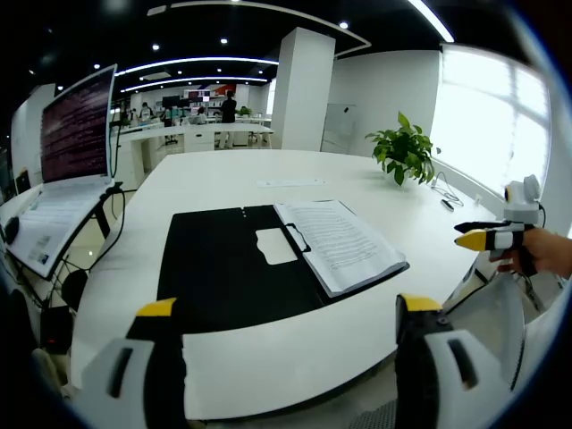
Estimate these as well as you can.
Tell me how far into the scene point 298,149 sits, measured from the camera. 297.8 centimetres
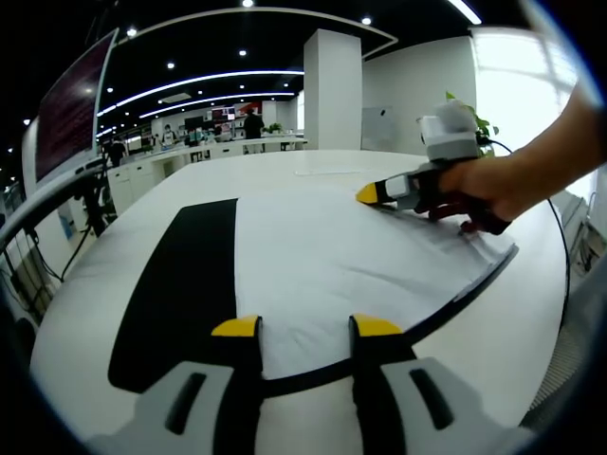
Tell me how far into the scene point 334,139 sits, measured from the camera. 270.5 centimetres
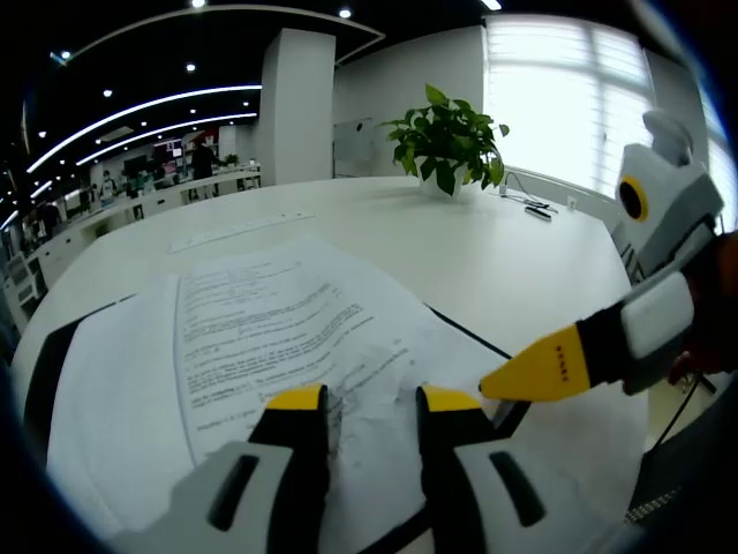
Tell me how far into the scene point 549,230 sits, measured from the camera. 50.8 centimetres
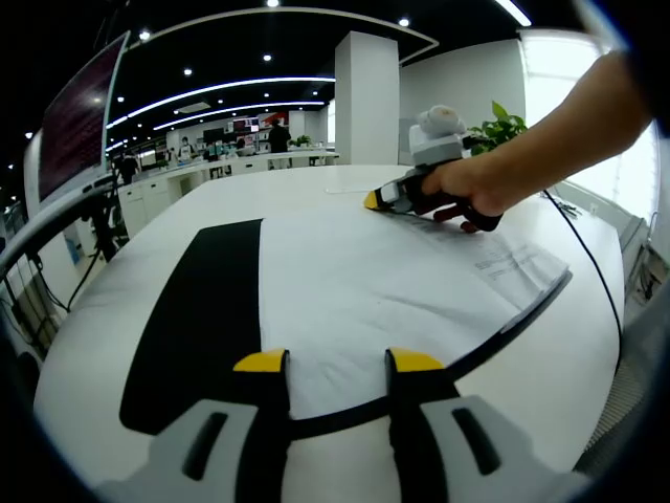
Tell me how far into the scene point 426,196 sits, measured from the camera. 25.8 centimetres
